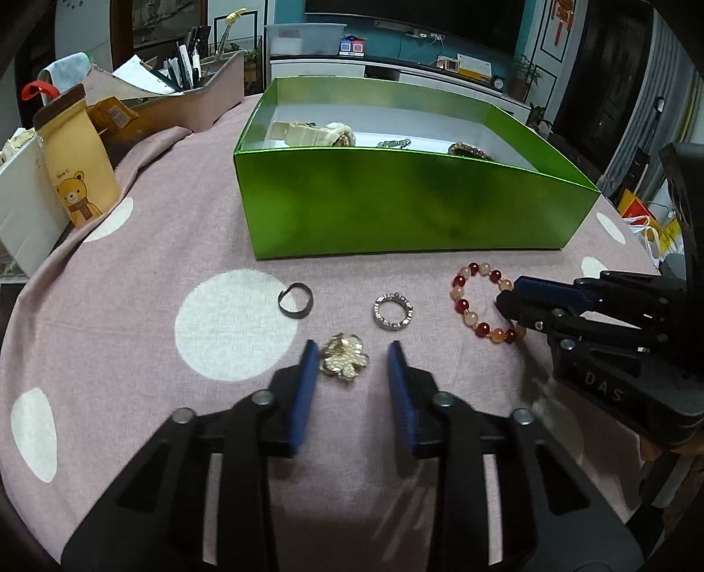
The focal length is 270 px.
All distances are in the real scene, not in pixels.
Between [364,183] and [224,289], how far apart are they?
9.9 centimetres

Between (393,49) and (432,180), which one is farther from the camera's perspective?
(393,49)

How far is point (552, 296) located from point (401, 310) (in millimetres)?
89

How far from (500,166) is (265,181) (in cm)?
12.6

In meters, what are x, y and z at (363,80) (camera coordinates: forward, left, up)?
(0.240, -0.013, 0.219)

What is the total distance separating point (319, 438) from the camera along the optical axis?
10.5cm

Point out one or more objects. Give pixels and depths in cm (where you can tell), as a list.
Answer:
- green box (414,199): 14.1 cm
- silver ring (394,311)
- dusty pink tablecloth (177,247): 16.3 cm
- gold flower brooch (343,361): 11.9 cm
- dark ring (296,299)

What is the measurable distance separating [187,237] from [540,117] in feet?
9.742

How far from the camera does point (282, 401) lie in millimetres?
79

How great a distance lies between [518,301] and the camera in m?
0.137

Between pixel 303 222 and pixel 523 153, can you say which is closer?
pixel 303 222

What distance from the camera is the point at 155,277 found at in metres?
0.145

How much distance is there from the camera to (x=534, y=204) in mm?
153

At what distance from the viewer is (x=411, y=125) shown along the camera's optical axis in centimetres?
29.2

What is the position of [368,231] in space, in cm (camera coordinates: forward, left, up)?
(15.6, -1.0, 2.8)

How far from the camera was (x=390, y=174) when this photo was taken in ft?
0.414

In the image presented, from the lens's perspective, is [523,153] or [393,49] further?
[393,49]

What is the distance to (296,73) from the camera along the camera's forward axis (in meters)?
1.312
